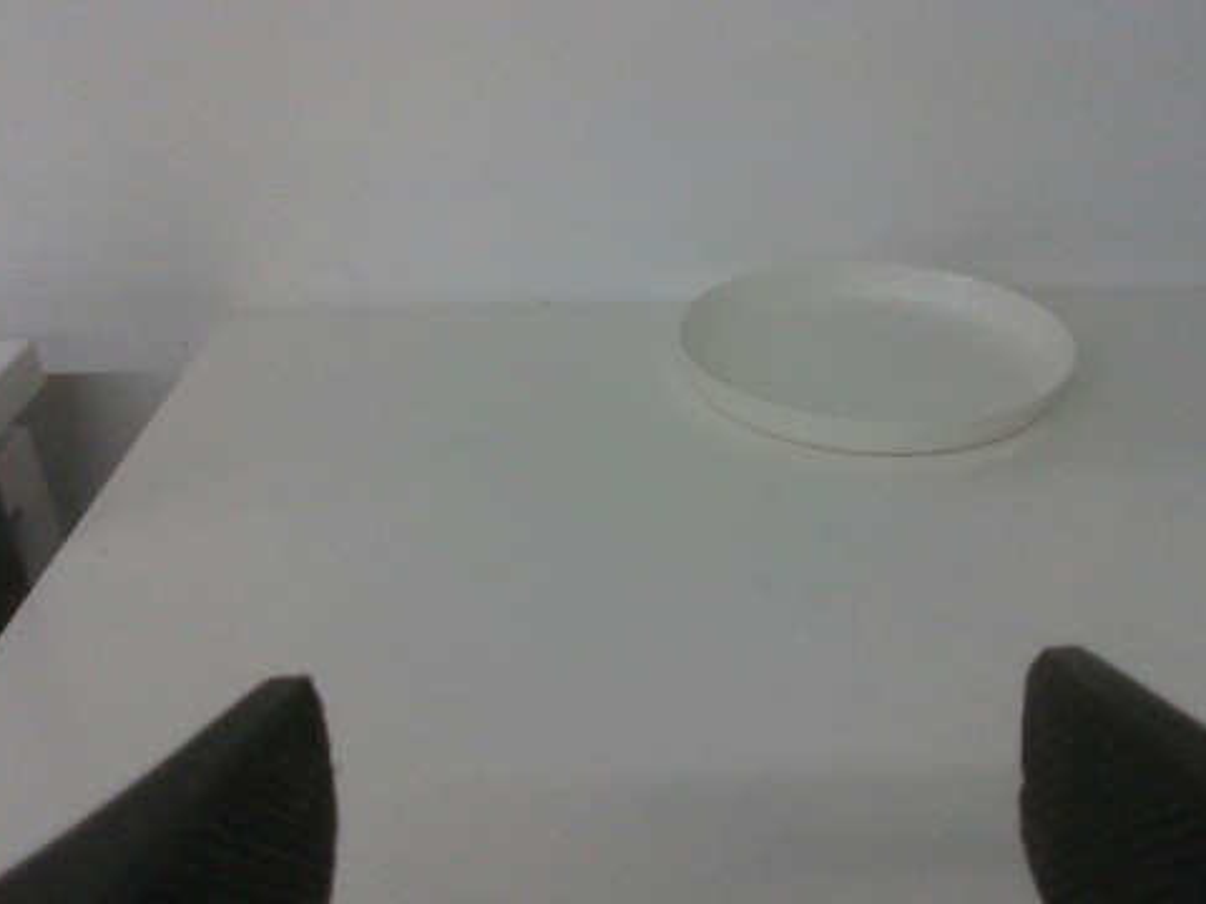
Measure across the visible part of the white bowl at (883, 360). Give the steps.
Real span ~ 17.9 cm
Edges: (689, 359), (1074, 359)
Span in the image = 1074 - 689 = 385 px
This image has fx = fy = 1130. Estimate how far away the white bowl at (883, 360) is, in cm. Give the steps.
Depth = focal length * real span / span in the image = 1130 * 17.9 / 385 = 52.5 cm
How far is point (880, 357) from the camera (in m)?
0.56
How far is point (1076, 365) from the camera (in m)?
0.56
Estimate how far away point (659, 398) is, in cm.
53.9
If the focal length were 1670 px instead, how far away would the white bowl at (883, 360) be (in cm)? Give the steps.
Depth = focal length * real span / span in the image = 1670 * 17.9 / 385 = 77.6 cm
